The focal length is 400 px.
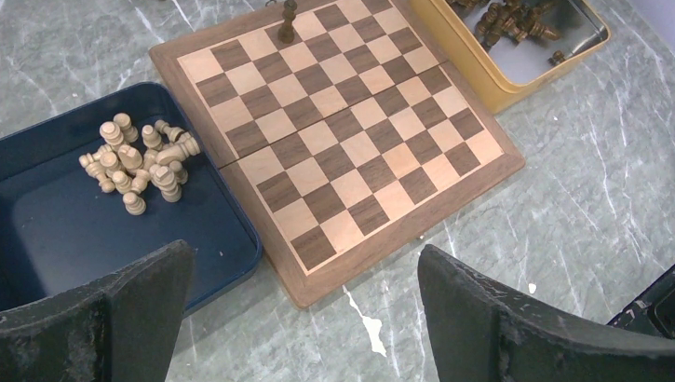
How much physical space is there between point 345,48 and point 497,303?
390 mm

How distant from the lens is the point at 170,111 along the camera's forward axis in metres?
0.36

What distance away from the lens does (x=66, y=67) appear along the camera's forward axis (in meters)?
0.38

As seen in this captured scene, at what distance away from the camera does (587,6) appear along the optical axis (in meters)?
0.50

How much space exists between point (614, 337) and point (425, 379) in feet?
1.09

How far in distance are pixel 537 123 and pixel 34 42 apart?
0.56m

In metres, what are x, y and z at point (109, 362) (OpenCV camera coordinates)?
(-0.052, 0.039, 0.089)

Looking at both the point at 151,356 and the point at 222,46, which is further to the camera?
the point at 222,46

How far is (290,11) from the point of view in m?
0.39

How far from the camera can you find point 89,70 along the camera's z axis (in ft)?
1.27

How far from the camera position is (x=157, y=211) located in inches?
13.97

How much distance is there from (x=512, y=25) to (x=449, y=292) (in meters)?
0.51

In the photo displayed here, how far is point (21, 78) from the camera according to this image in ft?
1.21

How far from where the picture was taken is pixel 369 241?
0.37m

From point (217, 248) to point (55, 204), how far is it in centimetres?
14.5

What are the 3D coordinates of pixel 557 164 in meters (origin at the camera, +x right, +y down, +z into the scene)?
(0.257, -0.031, 0.481)

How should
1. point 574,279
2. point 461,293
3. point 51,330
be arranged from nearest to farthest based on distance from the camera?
point 51,330
point 461,293
point 574,279

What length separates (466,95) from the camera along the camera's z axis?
45.1 centimetres

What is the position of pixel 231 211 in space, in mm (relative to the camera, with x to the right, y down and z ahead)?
(-99, 19, 368)

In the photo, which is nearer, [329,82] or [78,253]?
[78,253]

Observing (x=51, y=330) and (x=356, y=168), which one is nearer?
(x=51, y=330)

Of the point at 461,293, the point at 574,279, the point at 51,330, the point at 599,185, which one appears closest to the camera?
the point at 51,330

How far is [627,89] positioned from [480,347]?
0.61 meters
